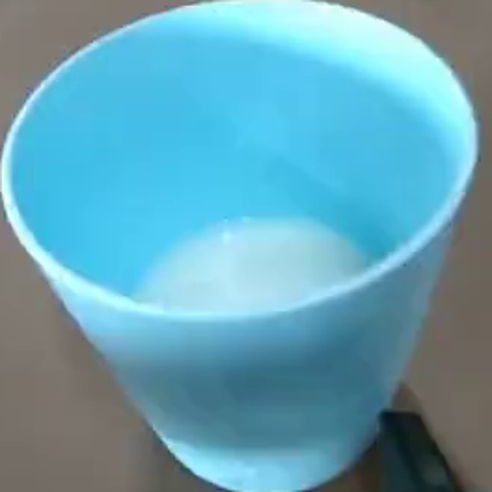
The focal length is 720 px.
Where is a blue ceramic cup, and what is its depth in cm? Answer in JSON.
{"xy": [243, 246], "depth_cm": 17.4}
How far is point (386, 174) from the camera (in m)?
0.151
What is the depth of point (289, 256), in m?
0.170
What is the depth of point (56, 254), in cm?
13.6
